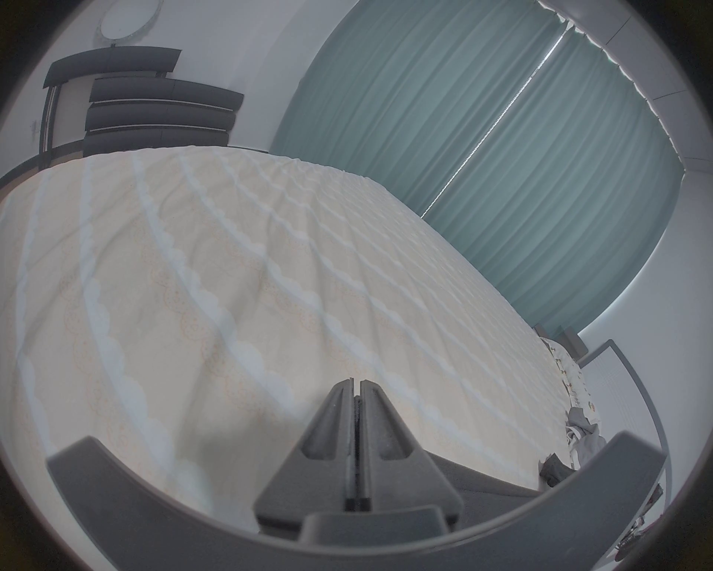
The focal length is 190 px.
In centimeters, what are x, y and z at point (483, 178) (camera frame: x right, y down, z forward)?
(87.5, -73.2, 107.3)

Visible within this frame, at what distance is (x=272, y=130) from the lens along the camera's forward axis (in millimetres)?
1625

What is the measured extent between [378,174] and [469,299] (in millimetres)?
1291

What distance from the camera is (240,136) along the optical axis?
4.721ft

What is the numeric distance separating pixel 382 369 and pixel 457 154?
4.942ft

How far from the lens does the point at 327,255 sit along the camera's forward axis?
9.83 inches

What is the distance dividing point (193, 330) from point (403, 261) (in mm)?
358

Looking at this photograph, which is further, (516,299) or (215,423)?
(516,299)

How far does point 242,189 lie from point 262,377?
0.273 meters

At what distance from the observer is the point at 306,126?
149.2cm

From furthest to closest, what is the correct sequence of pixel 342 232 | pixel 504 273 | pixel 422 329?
pixel 504 273
pixel 342 232
pixel 422 329

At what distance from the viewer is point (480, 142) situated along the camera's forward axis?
3.236ft

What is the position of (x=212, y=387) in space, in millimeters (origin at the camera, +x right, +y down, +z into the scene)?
(-85, 61, 90)

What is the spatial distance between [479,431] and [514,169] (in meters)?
1.542

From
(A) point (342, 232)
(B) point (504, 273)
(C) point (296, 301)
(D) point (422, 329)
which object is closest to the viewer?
(C) point (296, 301)

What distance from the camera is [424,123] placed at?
3.584 ft

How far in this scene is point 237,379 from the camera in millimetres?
102

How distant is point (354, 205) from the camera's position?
0.479m

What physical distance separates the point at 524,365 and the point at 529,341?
1.329 feet

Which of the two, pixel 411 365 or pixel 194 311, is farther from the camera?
pixel 411 365

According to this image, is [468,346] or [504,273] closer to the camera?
[468,346]

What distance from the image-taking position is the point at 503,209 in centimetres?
108.5

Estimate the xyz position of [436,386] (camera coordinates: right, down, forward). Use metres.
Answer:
(0.090, 0.113, 0.192)
